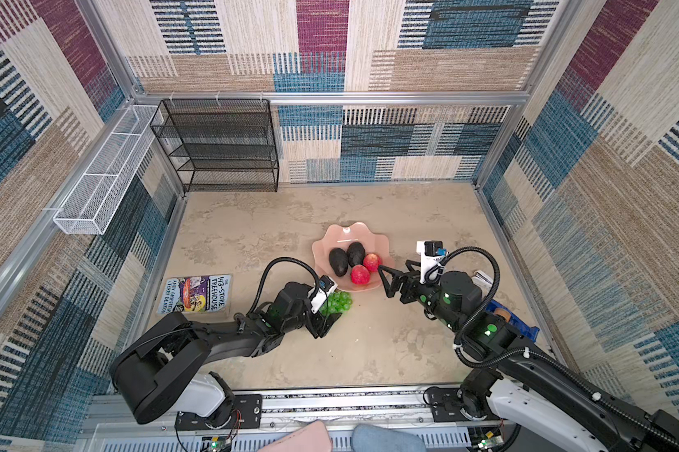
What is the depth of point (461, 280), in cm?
57.9
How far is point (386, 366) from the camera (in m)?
0.817
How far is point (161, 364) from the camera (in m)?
0.465
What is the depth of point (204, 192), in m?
1.218
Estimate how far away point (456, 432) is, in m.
0.722
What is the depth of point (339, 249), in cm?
99.1
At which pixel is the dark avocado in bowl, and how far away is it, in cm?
(356, 251), 97.0 cm
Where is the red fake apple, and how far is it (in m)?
(360, 275), 0.907 m
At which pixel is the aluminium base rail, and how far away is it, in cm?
(346, 411), 76.4 cm
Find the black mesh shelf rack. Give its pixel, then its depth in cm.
(214, 145), 112.9 cm
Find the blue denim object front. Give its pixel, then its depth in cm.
(367, 434), 69.3 cm
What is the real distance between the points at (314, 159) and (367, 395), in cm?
79.2
